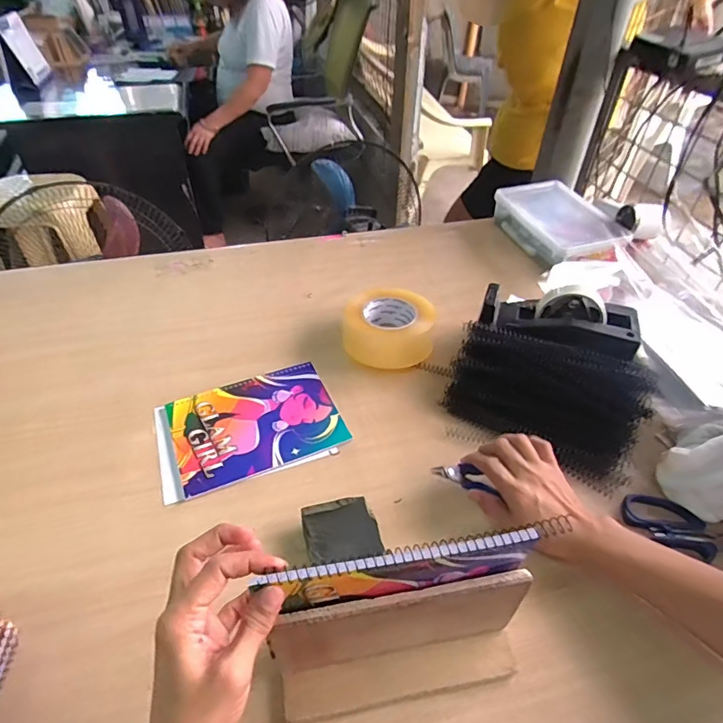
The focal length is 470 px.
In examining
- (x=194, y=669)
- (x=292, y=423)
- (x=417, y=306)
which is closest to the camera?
(x=194, y=669)

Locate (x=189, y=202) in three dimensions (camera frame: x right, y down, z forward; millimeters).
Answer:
(-798, -735, 2192)

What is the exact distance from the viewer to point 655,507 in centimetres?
52.4

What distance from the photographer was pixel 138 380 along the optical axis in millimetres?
665

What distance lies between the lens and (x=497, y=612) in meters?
0.401

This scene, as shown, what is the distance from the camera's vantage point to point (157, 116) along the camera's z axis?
1.921 m

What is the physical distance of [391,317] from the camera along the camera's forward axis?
724mm

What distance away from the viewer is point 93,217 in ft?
5.481

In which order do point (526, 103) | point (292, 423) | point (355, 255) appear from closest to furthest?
point (292, 423), point (355, 255), point (526, 103)

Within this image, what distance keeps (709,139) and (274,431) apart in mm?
805

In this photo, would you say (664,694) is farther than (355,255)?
No

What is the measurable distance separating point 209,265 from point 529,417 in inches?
23.83

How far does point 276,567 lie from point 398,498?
235 mm

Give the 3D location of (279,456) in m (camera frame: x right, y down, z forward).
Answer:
(-0.097, 0.111, 0.555)

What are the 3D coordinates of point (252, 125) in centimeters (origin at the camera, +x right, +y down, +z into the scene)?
(-53.7, -116.1, 232.2)

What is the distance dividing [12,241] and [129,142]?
0.684 metres

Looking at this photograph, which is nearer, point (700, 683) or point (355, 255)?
point (700, 683)

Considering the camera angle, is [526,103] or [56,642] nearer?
[56,642]

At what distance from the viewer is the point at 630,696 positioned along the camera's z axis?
40.7 centimetres

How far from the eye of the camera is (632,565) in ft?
1.378

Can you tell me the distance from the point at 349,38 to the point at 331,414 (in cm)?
238.8

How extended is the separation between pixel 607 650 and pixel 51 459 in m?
0.624

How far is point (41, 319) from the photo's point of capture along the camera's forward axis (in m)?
0.754
